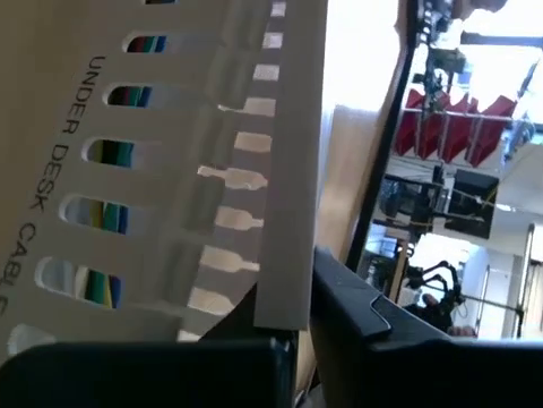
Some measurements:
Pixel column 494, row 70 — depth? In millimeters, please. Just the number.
2739
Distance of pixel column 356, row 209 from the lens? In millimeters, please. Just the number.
556
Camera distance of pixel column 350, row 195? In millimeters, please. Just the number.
496
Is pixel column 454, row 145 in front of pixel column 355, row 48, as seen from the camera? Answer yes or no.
No.
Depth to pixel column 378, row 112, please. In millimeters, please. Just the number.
549
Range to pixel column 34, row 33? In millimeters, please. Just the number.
98
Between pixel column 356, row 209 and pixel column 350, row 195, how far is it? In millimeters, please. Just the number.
67
